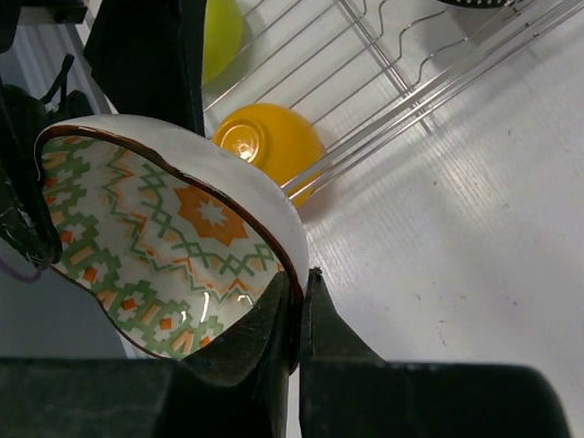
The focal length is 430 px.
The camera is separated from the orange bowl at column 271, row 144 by 0.36 metres.
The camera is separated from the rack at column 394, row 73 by 0.41 metres.
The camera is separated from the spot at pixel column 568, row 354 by 0.33 metres.
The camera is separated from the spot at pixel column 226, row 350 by 0.08 metres.
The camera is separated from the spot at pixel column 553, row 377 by 0.33 metres.
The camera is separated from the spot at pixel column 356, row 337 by 0.09 metres.
